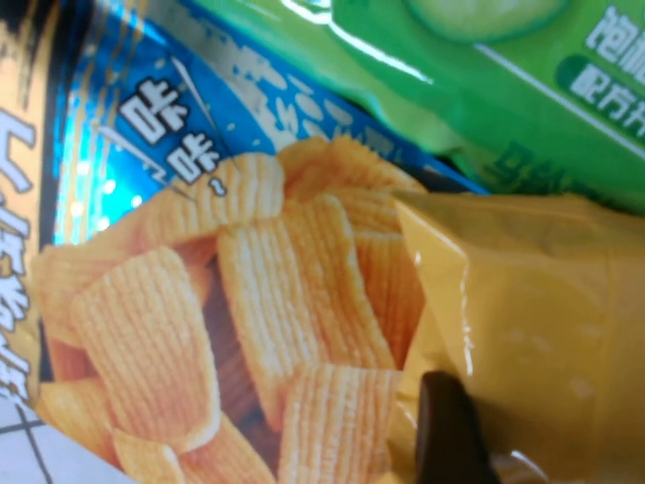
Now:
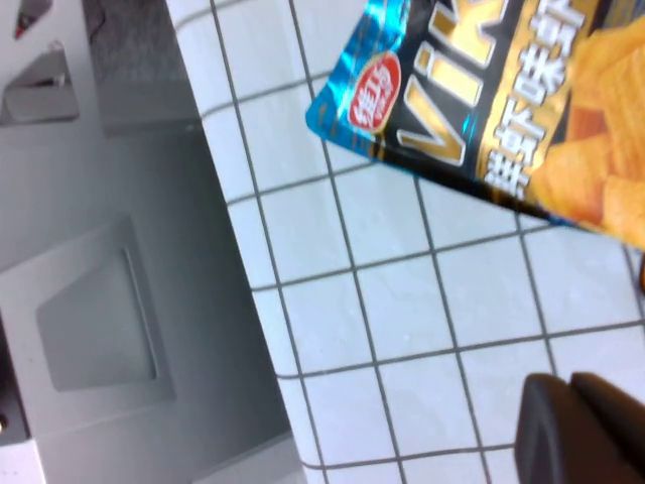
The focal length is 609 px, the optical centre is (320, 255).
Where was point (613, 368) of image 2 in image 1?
out of view
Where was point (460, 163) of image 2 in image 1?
out of view
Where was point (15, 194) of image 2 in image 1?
out of view
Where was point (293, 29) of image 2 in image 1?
out of view
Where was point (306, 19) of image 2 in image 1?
out of view
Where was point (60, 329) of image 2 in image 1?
out of view
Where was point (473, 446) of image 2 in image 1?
out of view
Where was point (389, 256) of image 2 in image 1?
out of view
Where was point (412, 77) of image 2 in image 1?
out of view
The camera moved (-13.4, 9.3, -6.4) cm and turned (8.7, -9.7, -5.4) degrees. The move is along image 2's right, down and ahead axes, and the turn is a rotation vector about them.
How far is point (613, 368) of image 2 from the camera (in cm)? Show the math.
Same point in image 1: out of view, so can't triangulate
Estimated depth ≈ 27.7 cm
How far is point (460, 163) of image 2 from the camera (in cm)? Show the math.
Same point in image 1: out of view, so can't triangulate
Estimated depth ≈ 25.0 cm
